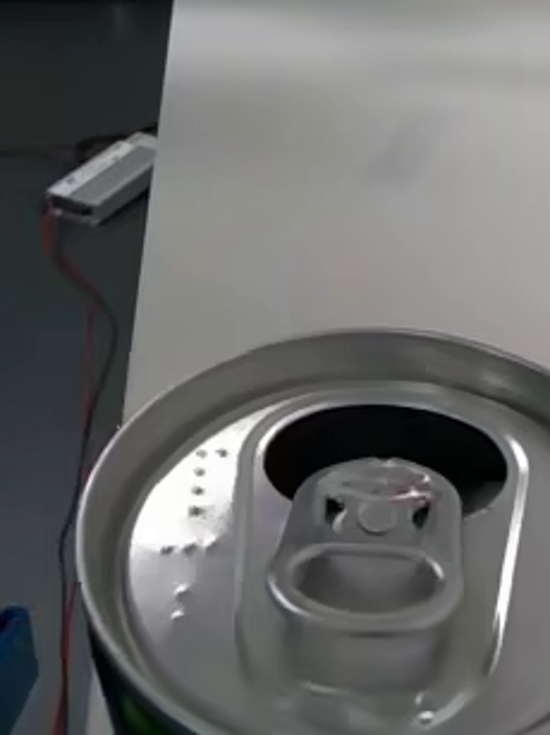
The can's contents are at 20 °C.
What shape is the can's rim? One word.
Round
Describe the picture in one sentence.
An opened metal drink can is seen from above beside a pale flat surface, with a grey box-shaped device and red and black wires on the dark floor to the left.
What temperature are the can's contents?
20 °C
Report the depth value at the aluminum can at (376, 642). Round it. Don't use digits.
Seven centimetres
